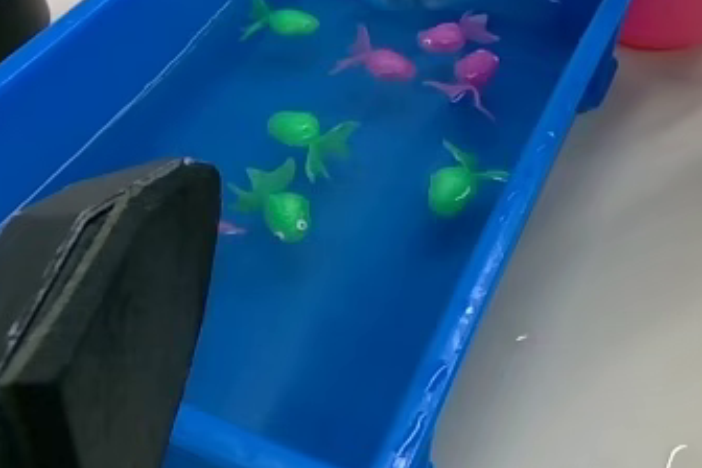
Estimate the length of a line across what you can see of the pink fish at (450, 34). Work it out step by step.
Real size ≈ 3.6 cm
Endpoints: (418, 42), (485, 26)
Apparent size = sqrt((485 - 418)^2 + (42 - 26)^2) = 69 px
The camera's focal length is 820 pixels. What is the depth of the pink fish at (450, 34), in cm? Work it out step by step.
Distance from the camera = focal length * real size / apparent size = 820 * 3.6 / 69 = 42.8 cm
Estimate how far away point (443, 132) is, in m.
0.364
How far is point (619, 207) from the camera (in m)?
0.360
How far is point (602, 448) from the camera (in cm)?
28.4
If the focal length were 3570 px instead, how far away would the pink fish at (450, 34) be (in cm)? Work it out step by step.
Distance from the camera = focal length * real size / apparent size = 3570 * 3.6 / 69 = 186.3 cm
